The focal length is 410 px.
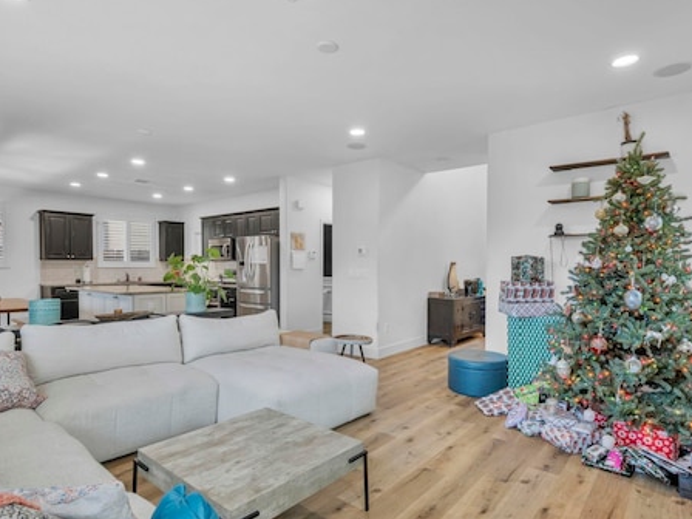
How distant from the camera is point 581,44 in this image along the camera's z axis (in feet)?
8.94

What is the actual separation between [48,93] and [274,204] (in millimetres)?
4704

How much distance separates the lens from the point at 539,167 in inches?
166

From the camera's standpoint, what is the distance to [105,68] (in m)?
3.05

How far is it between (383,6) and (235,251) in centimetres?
645

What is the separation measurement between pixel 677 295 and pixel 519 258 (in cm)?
158

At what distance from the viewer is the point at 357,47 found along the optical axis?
274cm

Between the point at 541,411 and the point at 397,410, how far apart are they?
113 cm

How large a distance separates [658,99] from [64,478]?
189 inches

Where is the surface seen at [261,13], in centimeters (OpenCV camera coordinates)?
(-47, -137, 239)

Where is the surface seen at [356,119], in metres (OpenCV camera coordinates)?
(0.09, -1.34, 4.08)

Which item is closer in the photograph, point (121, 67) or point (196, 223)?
point (121, 67)

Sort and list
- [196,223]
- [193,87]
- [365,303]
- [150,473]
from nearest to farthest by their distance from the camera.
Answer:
[150,473]
[193,87]
[365,303]
[196,223]

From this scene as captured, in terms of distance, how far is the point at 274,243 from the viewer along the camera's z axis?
7.15 metres

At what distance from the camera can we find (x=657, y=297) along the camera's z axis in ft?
8.76

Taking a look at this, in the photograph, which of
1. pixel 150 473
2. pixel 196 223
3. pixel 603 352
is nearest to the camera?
pixel 150 473

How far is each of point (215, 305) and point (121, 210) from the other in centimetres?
322

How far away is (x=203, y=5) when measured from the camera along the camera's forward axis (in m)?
2.33

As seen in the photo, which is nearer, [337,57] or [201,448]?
[201,448]

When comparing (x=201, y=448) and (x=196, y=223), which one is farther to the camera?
(x=196, y=223)

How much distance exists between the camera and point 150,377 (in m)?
2.85

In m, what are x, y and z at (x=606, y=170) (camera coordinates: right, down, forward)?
(2.40, -0.81, 3.87)

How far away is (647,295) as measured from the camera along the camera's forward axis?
2.67 metres
